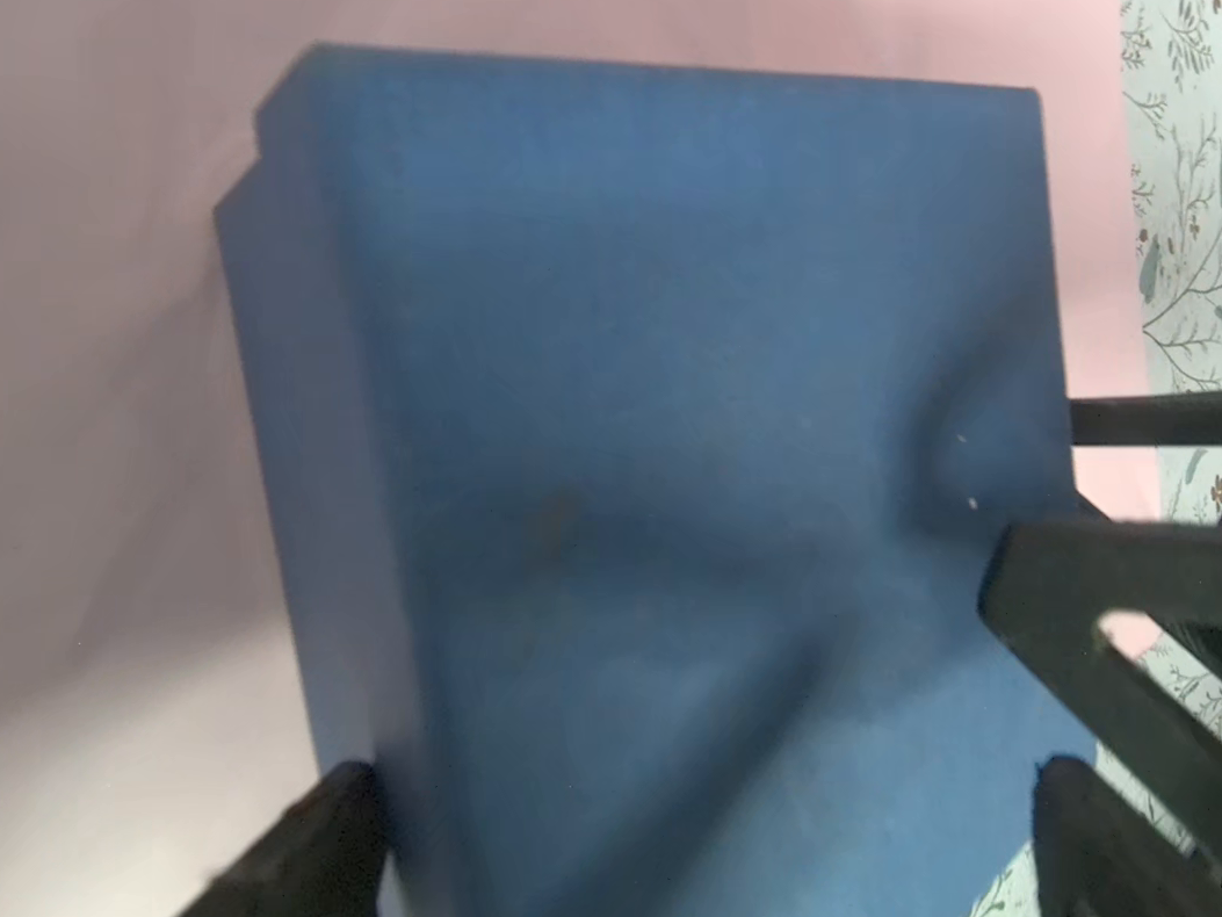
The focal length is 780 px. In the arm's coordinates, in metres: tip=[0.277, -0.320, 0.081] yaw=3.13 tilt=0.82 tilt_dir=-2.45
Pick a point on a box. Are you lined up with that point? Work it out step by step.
Box: at (634, 453)
Going straight down, the gripper lands at: (703, 802)
Error right in the picture ~ -0.010 m
Error up in the picture ~ 0.040 m
Picture right, in the arm's axes = (cos(yaw), sin(yaw)) = (cos(3.13), sin(3.13)) = (-1.000, 0.012)
Picture up, in the arm's axes = (-sin(yaw), cos(yaw)) = (-0.012, -1.000)
Move = error right * picture right + error up * picture up = -0.010 * (-1.000, 0.012) + 0.040 * (-0.012, -1.000) = (0.010, -0.040) m
Goal = tip + move = (0.277, -0.320) + (0.010, -0.040) = (0.287, -0.360) m
Length of the move = sqrt(0.010**2 + (-0.040)**2) = 0.041 m
Lined up (within 0.02 m)? 0.041 >= 0.02, so no
